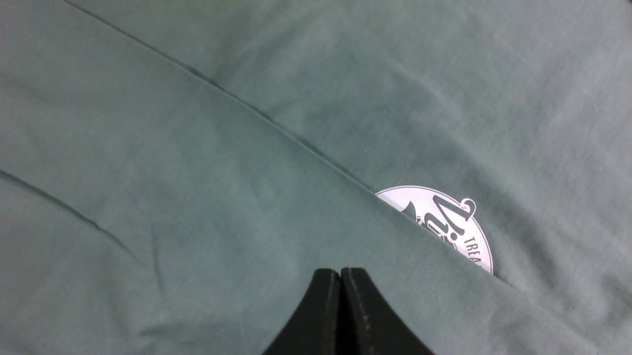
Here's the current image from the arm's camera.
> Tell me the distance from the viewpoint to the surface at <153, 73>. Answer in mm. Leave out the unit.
253
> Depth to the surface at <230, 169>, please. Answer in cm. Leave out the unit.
24
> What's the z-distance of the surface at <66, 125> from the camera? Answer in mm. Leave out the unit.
246
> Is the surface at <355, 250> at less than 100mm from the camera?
Nope.
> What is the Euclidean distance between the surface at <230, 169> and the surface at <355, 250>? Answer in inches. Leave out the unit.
3
